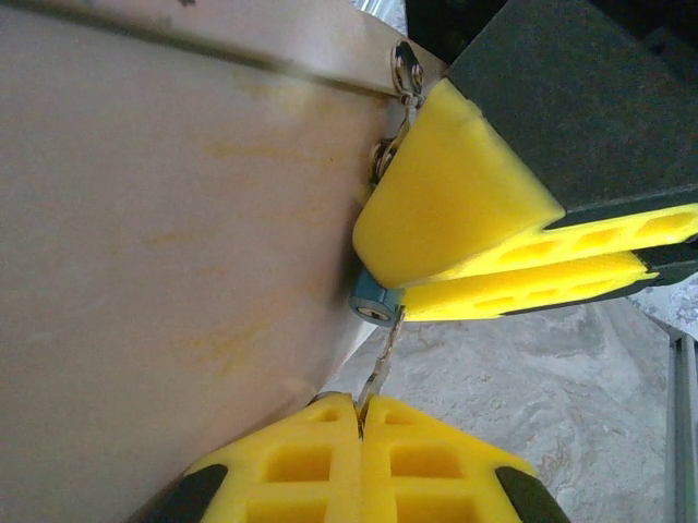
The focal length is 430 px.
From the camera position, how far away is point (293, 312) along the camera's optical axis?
0.078 meters

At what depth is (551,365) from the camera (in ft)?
1.208

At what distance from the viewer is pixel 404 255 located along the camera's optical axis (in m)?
0.079

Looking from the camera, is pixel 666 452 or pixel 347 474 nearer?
pixel 347 474

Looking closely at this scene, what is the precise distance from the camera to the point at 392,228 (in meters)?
0.079

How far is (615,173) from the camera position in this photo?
0.203 ft

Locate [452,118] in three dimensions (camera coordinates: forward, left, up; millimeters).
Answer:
(68, -17, 23)

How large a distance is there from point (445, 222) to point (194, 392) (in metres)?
0.048

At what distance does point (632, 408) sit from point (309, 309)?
0.423 m

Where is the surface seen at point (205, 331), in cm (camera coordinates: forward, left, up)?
(6.0, 2.0, -1.0)

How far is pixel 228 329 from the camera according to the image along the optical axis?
64mm

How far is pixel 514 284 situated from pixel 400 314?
0.085ft

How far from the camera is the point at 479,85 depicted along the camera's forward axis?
0.066 meters

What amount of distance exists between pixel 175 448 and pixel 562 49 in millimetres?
82

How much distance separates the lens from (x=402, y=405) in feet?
0.275

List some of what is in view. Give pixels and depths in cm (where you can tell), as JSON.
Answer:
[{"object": "padlock", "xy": [374, 300], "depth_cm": 8.5}, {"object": "key", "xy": [382, 365]}]

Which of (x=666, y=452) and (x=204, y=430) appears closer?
(x=204, y=430)

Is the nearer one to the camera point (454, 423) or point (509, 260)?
point (509, 260)
